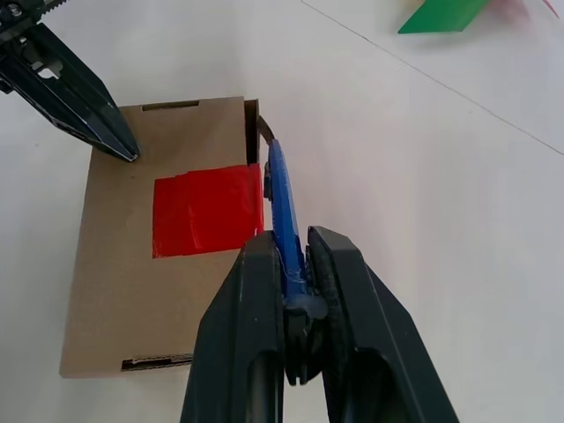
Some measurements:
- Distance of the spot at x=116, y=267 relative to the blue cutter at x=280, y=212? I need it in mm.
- 90 mm
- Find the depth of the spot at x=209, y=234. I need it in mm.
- 152 mm
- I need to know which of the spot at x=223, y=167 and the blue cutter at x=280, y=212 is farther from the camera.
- the spot at x=223, y=167
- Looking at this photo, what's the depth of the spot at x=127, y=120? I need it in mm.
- 181 mm
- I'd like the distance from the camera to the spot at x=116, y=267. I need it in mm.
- 148 mm
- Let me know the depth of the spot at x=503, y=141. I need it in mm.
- 260 mm
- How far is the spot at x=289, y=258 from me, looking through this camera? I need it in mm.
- 80 mm
